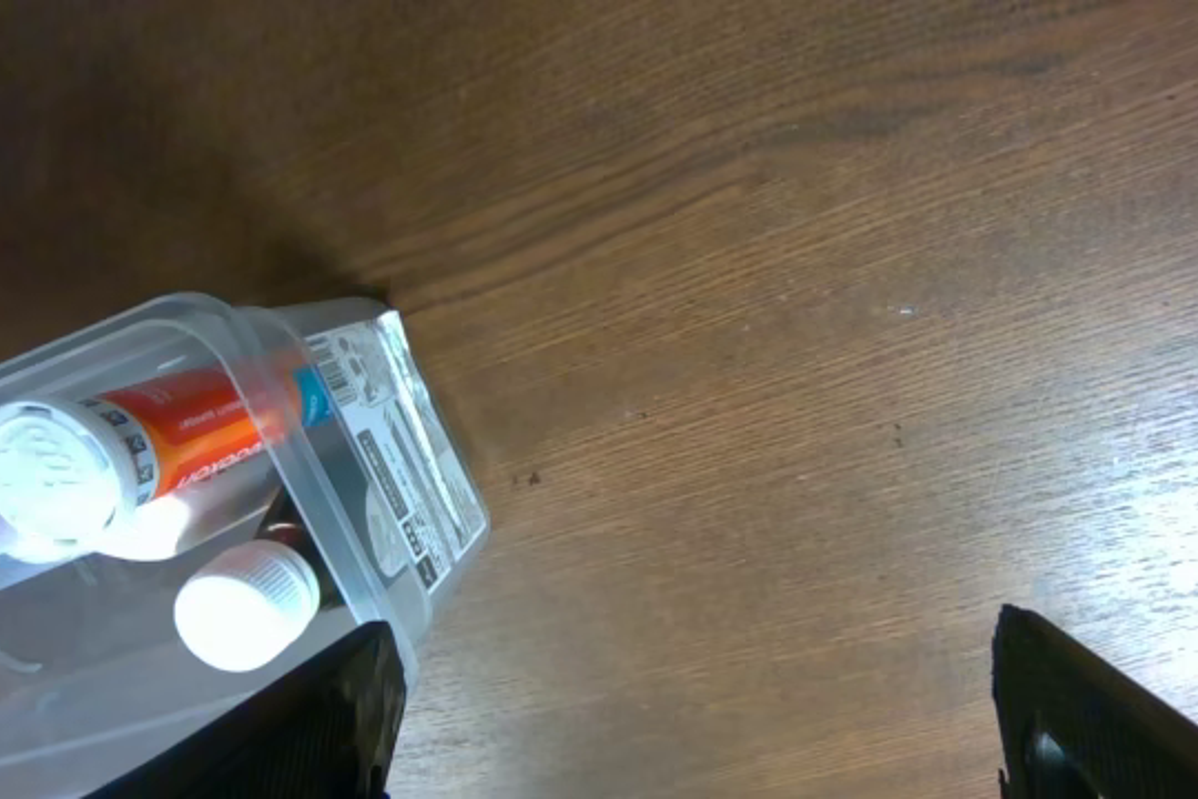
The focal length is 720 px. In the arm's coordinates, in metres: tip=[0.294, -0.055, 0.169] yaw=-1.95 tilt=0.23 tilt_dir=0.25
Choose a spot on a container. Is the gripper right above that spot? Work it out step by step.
Container: pixel (89, 689)
Where the gripper would land: (736, 375)
Gap right in the picture ≈ -0.319 m
Gap up in the picture ≈ -0.175 m
Picture right, in the arm's axes = (cos(yaw), sin(yaw)) = (cos(-1.95), sin(-1.95)) = (-0.370, -0.929)
Picture up, in the arm's axes = (-sin(yaw), cos(yaw)) = (0.929, -0.370)
Move = gap right × picture right + gap up × picture up = -0.319 × (-0.370, -0.929) + (-0.175) × (0.929, -0.370) = (-0.045, 0.361) m
Target = tip + move = (0.294, -0.055) + (-0.045, 0.361) = (0.249, 0.306) m
Distance to move = √((-0.045)² + 0.361²) = 0.364 m
Lined up (within 0.02 m)? 0.364 ≥ 0.02, so no
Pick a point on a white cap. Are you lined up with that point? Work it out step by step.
White cap: pixel (247, 600)
Where the gripper would land: (736, 375)
Gap right in the picture ≈ -0.118 m
Gap up in the picture ≈ -0.039 m
Picture right, in the arm's axes = (cos(yaw), sin(yaw)) = (cos(-1.95), sin(-1.95)) = (-0.370, -0.929)
Picture up, in the arm's axes = (-sin(yaw), cos(yaw)) = (0.929, -0.370)
Move = gap right × picture right + gap up × picture up = -0.118 × (-0.370, -0.929) + (-0.039) × (0.929, -0.370) = (0.007, 0.124) m
Target = tip + move = (0.294, -0.055) + (0.007, 0.124) = (0.301, 0.069) m
Distance to move = √(0.007² + 0.124²) = 0.124 m
Lined up (within 0.02 m)? 0.124 ≥ 0.02, so no
